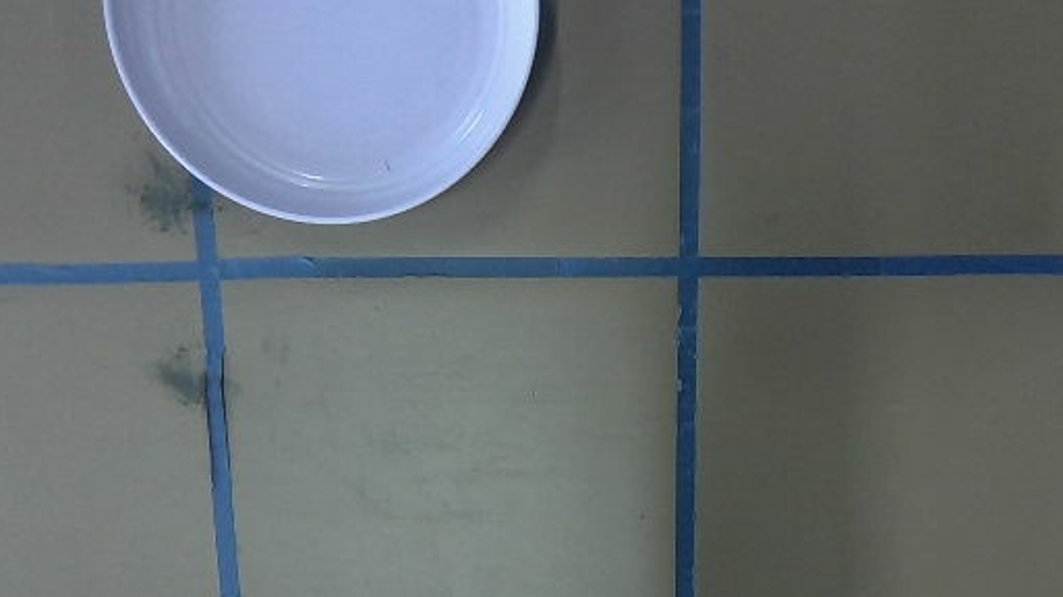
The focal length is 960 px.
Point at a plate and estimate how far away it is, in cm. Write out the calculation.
Location: (328, 73)
Edge pixels: (121, 75), (527, 75)
Size in the image = 527 - 121 = 406 px
Real size ≈ 18.7 cm
Depth = focal length · real size / size in the image = 960 · 18.7 / 406 = 44.2 cm
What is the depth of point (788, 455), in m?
0.50
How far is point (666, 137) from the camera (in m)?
0.47
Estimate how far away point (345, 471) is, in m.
0.50
